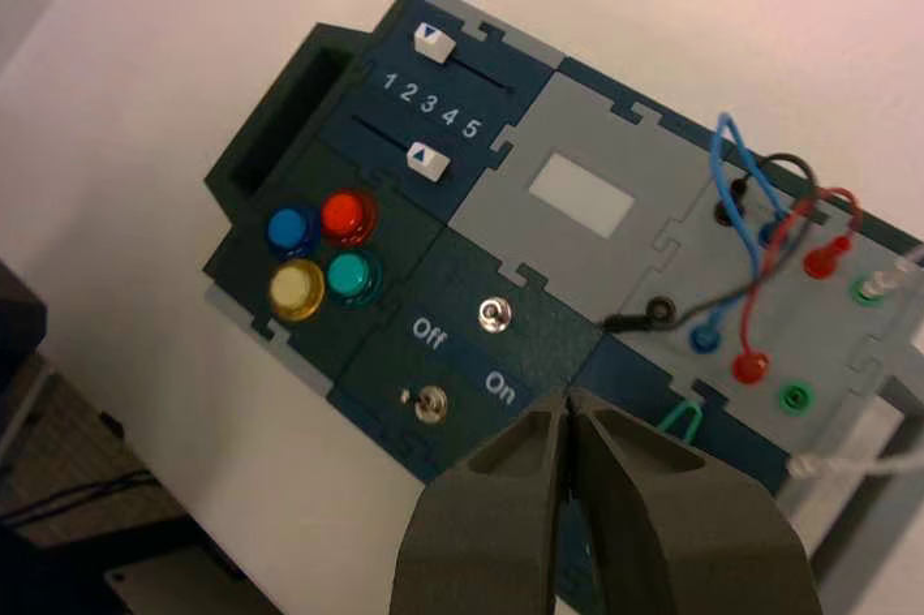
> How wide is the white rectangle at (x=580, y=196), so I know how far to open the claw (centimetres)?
around 2.4 cm
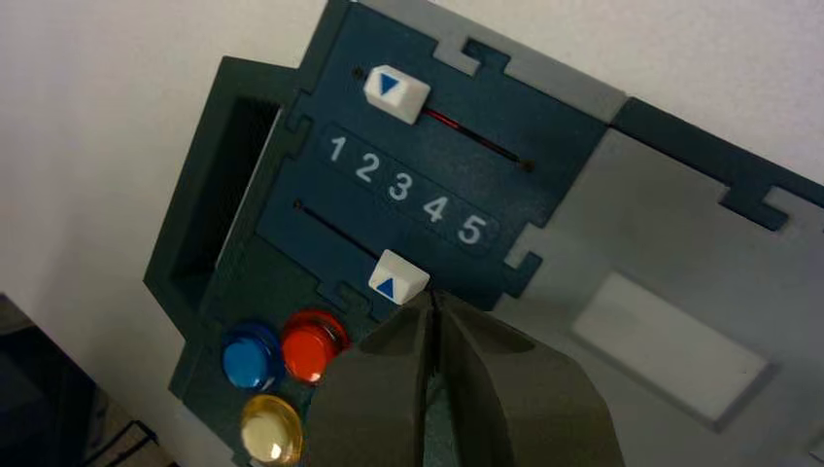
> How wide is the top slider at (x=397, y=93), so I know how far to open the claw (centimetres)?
around 1.3 cm
